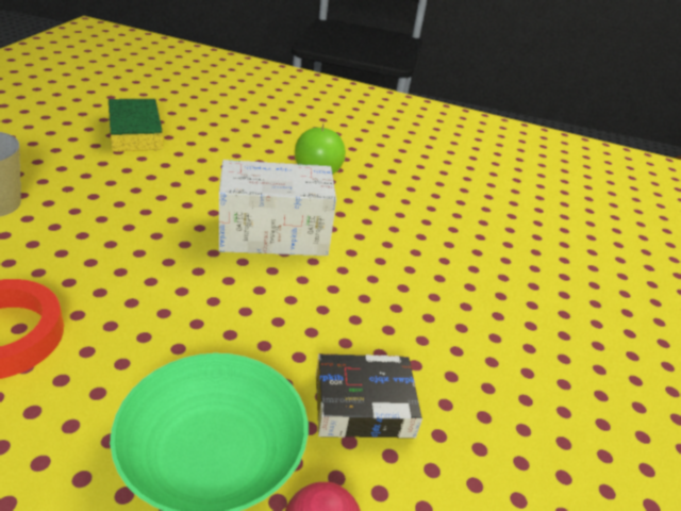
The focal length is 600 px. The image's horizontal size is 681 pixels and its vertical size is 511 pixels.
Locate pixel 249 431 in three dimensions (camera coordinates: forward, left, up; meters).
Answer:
(0.496, 0.076, -0.147)

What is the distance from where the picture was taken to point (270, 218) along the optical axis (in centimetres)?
66.1

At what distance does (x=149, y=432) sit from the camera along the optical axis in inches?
18.70

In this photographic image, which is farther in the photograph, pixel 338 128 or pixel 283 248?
pixel 338 128

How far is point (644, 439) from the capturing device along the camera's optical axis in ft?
1.80

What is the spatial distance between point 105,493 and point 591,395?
0.44 metres

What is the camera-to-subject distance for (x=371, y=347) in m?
0.59

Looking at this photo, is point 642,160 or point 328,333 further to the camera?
point 642,160

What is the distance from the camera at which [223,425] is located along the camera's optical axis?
1.635 feet

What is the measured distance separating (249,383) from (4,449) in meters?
0.19

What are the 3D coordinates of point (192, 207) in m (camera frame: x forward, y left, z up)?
(0.746, 0.186, 0.061)

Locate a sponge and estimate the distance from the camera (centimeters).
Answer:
[135, 125], 82.8 centimeters

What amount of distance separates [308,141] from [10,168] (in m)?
0.36

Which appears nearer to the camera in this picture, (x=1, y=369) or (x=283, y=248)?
(x=1, y=369)

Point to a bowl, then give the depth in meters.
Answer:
[209,433], 0.490 meters

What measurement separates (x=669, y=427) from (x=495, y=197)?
39.5 cm

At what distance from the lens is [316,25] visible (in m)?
2.31

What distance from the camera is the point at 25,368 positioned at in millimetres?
519

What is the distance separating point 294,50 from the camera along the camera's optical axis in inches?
82.01

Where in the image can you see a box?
[366,396]
